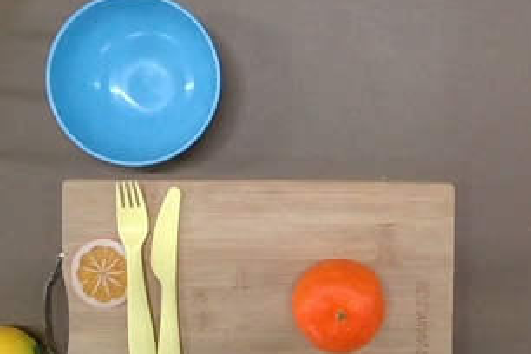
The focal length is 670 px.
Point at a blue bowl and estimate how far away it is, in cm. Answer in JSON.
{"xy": [132, 65], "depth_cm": 56.4}
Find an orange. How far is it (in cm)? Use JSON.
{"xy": [337, 294], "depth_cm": 51.7}
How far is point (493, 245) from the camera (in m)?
0.592
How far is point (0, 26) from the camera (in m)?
0.574
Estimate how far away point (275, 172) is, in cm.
58.5
